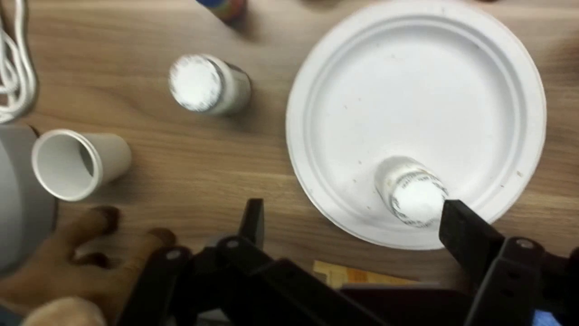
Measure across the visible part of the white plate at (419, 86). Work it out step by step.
True size: about 22.0 cm
Opposite edges: (286, 124), (545, 124)
Apparent size = 545 - 286 = 259 px
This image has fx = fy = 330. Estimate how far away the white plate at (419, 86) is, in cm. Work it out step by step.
Distance from the camera = focal length * true size / apparent size = 330 * 22.0 / 259 = 28.0 cm
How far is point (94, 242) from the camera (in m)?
0.381
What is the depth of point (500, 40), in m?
0.272
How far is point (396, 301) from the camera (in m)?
0.090
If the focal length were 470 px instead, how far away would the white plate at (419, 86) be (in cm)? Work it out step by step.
Distance from the camera = focal length * true size / apparent size = 470 * 22.0 / 259 = 39.9 cm
